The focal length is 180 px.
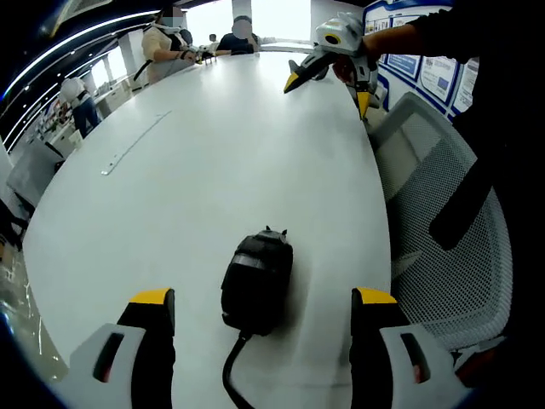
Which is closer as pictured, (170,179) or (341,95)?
(170,179)

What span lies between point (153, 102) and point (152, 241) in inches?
26.89

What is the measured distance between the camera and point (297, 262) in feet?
0.67

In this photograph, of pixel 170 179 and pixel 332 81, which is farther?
pixel 332 81

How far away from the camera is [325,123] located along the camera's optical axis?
0.38m

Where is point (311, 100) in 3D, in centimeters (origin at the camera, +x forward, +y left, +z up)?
(46.4, -12.7, 32.9)

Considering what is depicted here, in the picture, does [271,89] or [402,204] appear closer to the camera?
[402,204]

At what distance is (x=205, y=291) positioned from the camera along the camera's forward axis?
183 millimetres

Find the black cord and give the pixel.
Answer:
[226,372]

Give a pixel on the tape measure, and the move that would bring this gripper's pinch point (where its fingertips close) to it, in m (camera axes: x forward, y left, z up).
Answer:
(257, 277), offset (-0.007, 0.011, 0.015)

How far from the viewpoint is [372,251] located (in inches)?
8.16

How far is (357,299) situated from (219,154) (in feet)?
1.02

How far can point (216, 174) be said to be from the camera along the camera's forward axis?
0.29 metres

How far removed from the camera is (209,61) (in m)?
1.05

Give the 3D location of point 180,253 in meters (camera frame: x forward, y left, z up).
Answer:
(0.209, 0.116, -0.058)

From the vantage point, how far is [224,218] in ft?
0.78

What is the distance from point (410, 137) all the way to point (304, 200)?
0.28 m

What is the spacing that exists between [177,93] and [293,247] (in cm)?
77.4

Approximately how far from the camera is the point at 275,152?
1.029 feet
